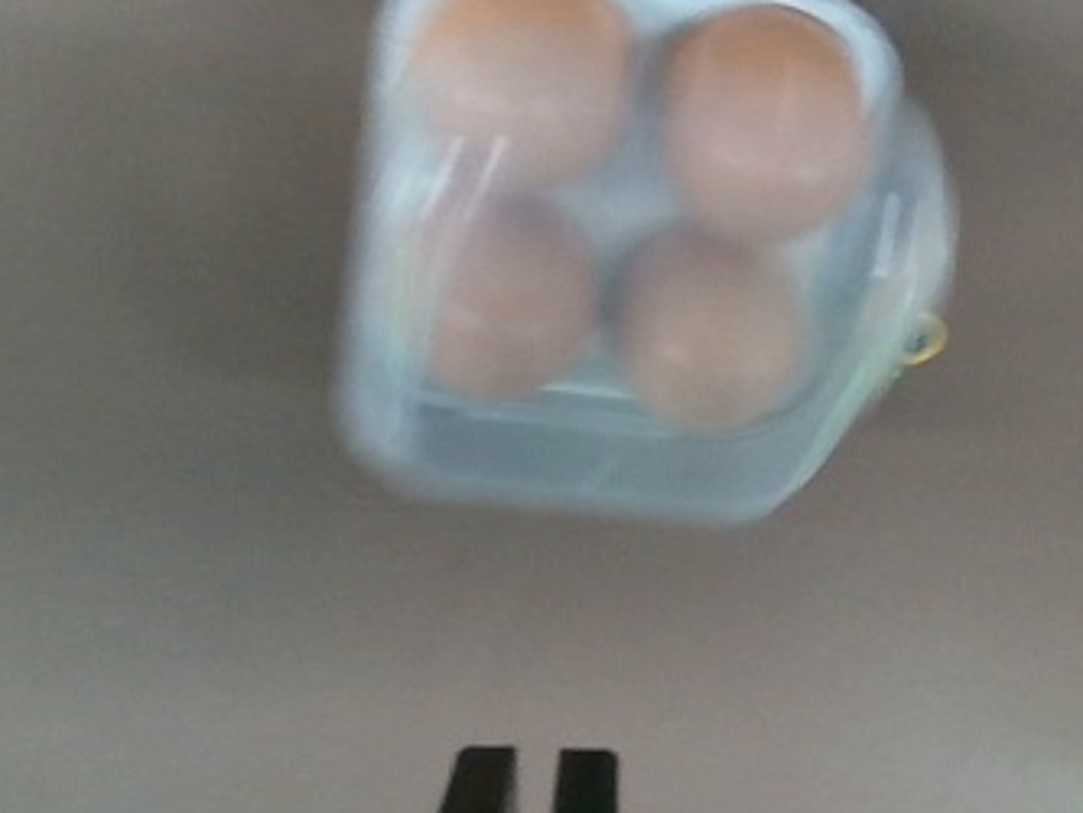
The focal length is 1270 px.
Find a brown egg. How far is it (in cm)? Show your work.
Pixel: (769, 138)
Edge pixels: (739, 11), (789, 237)
Size in pixels = sqrt((789 - 739)^2 + (237 - 11)^2) = 231 px
True size: about 4.4 cm
Depth = focal length * true size / size in pixels = 1270 * 4.4 / 231 = 24.2 cm
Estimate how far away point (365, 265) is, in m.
0.267
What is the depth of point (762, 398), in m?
0.268
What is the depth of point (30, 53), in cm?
26.0
